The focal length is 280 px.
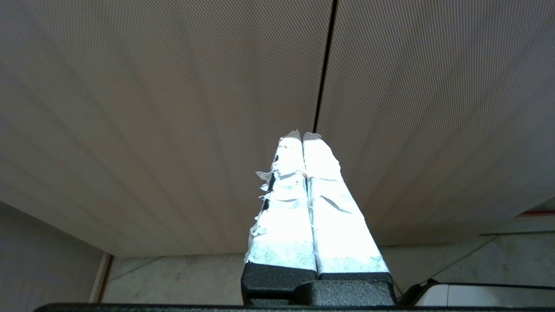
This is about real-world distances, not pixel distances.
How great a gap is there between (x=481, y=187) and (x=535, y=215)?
1.282ft

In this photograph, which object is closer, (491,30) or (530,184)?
(491,30)

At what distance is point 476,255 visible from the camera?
2.339ft

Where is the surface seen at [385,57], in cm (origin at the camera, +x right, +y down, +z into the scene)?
(7.9, -7.5, 20.7)

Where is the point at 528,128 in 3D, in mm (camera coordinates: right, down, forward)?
(262, -34, 293)

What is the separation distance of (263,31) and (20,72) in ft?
0.61

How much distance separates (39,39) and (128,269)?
2.171ft

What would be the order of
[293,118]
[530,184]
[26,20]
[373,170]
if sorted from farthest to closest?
[530,184], [373,170], [293,118], [26,20]

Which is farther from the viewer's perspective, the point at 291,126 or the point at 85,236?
the point at 85,236

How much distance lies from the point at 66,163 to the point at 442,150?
1.409 feet

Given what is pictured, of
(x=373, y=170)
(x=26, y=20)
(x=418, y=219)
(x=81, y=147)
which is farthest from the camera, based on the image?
(x=418, y=219)

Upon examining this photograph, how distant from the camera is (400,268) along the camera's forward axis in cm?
69.8

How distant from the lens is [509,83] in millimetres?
236

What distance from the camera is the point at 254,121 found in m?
0.26

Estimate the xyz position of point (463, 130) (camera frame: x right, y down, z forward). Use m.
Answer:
(0.192, -0.030, 0.290)

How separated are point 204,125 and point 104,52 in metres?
0.10

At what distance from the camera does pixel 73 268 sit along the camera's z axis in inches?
23.16

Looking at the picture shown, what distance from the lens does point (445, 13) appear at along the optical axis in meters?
0.18

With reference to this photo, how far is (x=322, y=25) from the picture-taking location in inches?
7.21

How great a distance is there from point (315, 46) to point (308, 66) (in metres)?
0.02

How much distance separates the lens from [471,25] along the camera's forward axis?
0.19 metres

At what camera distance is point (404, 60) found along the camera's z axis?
0.687 feet

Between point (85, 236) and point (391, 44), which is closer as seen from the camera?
point (391, 44)
